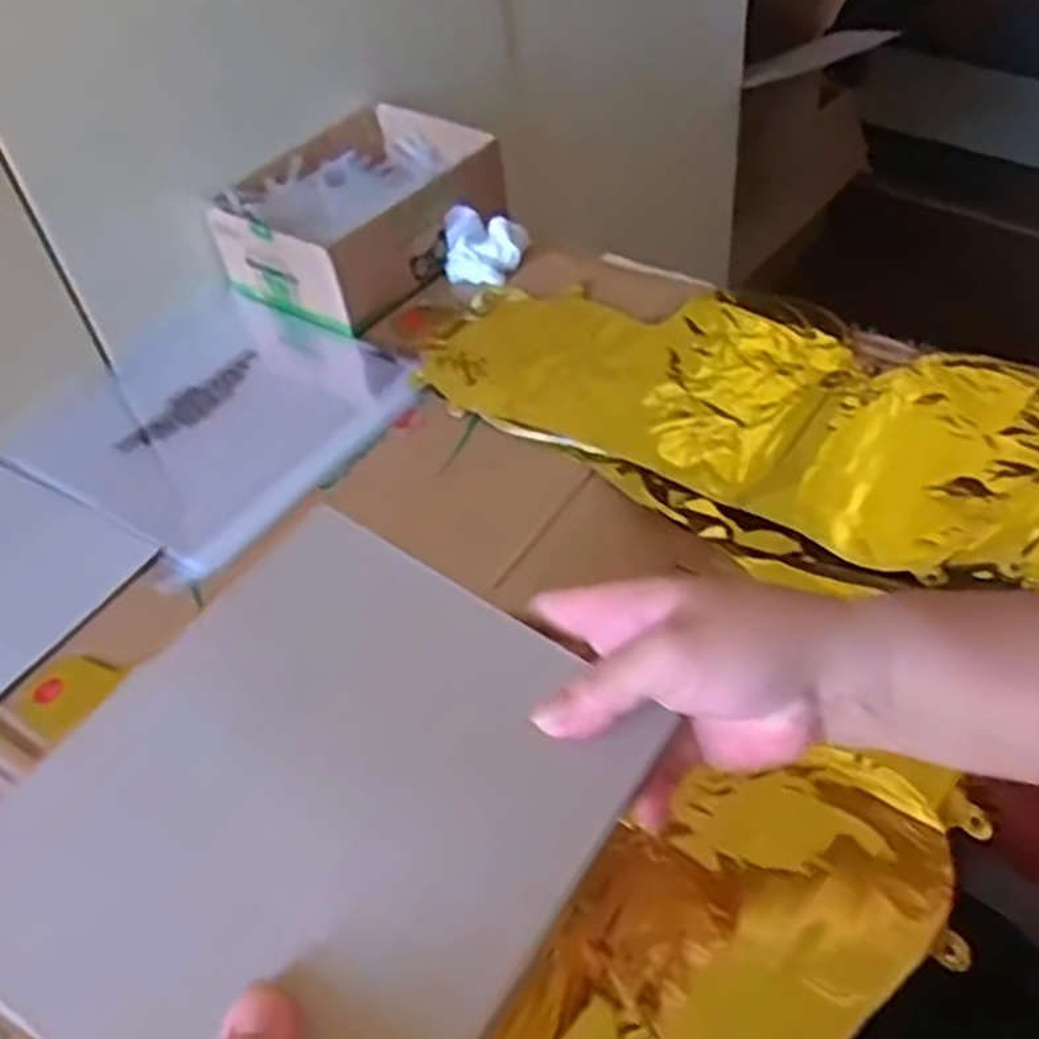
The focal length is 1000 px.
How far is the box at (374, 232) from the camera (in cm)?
74.9
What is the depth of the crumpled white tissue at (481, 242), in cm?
72.7
